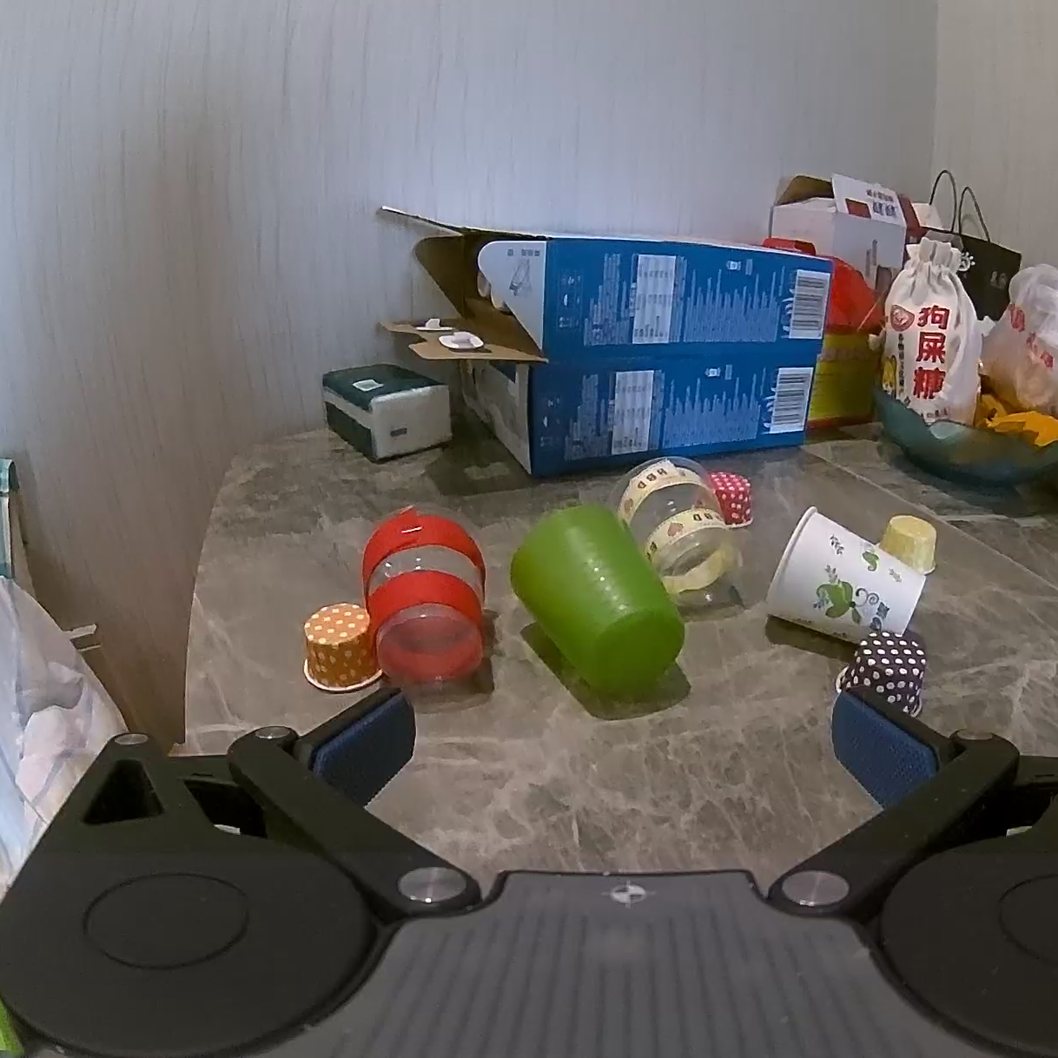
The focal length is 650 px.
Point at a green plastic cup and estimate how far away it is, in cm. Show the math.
Location: (580, 573)
Edge pixels: (541, 520), (657, 679)
Span in the image = √((657 − 541)² + (679 − 520)²) = 197 px
Real span ≈ 10.2 cm
Depth = focal length × real span ÷ span in the image = 650 × 10.2 ÷ 197 = 33.7 cm
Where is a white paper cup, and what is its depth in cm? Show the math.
Location: (836, 585)
Edge pixels: (826, 633), (867, 540)
Span in the image = √((867 − 826)² + (633 − 540)²) = 102 px
Real span ≈ 5.7 cm
Depth = focal length × real span ÷ span in the image = 650 × 5.7 ÷ 102 = 36.3 cm
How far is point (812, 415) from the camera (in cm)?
70.7
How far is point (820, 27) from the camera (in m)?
0.720
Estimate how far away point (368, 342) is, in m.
0.662
